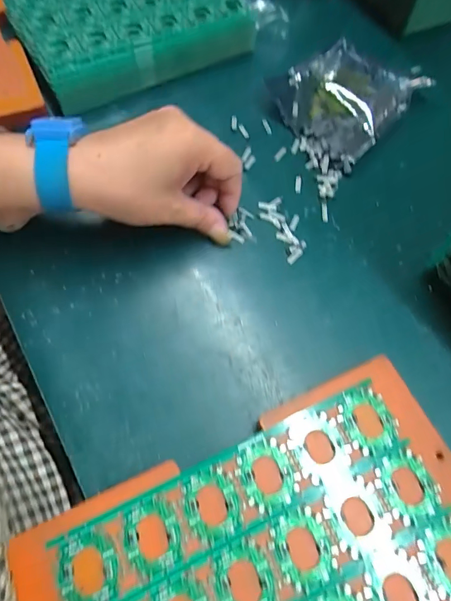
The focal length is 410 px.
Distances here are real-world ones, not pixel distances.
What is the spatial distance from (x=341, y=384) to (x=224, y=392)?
0.073m

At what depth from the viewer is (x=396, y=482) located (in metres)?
0.226

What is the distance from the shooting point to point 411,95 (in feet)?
1.207

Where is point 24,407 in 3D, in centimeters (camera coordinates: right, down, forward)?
(-15.7, 8.4, 31.9)

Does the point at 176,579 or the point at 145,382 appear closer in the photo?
the point at 176,579

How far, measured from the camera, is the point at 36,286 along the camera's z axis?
0.285 meters

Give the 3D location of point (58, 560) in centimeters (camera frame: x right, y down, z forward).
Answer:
(-8.4, 13.1, 20.5)

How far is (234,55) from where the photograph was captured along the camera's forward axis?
40.5 centimetres

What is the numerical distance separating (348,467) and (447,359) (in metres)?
0.110

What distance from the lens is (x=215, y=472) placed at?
0.226 m

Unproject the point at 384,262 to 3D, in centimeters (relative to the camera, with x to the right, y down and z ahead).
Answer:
(12.0, -2.9, 30.8)

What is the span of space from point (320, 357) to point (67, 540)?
0.182 metres

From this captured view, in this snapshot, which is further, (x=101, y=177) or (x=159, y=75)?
(x=159, y=75)

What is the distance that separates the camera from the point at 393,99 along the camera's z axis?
1.204ft

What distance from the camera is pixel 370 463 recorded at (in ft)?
0.757

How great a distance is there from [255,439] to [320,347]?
0.082m

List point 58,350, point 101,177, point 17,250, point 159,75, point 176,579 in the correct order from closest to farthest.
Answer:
point 176,579, point 101,177, point 58,350, point 17,250, point 159,75

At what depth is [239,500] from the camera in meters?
0.220

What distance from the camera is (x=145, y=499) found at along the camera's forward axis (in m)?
0.219

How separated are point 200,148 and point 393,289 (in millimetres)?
169

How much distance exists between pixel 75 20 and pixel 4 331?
0.296 m

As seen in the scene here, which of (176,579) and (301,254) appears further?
(301,254)

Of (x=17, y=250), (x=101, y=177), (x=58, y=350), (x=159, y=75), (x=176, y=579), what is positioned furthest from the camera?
(x=159, y=75)
